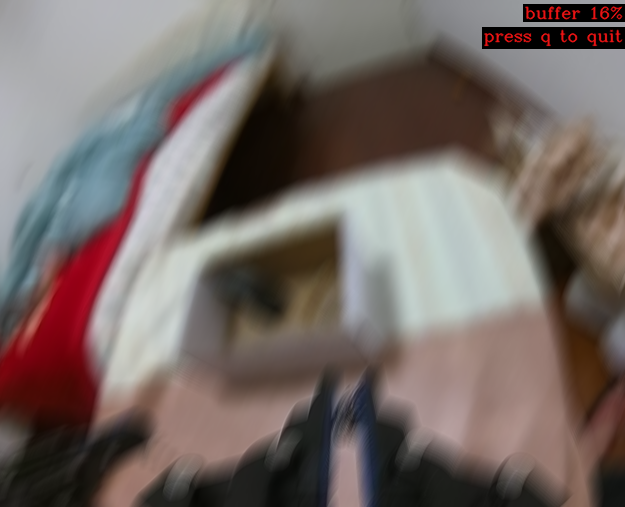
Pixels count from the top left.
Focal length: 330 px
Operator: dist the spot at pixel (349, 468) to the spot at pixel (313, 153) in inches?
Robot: 55.6 inches or so.
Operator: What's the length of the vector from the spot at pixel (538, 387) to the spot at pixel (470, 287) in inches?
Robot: Around 4.3 inches, point to point.
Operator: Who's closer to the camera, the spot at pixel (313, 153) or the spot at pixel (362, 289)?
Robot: Looks like the spot at pixel (362, 289).
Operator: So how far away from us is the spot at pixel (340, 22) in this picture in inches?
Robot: Its depth is about 70.0 inches.
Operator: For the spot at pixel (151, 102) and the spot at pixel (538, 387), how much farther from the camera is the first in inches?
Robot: by 62.8 inches
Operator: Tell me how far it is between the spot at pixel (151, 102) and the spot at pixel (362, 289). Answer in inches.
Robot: Best guess: 84.1 inches.
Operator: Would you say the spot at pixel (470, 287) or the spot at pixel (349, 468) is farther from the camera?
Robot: That's the spot at pixel (470, 287).
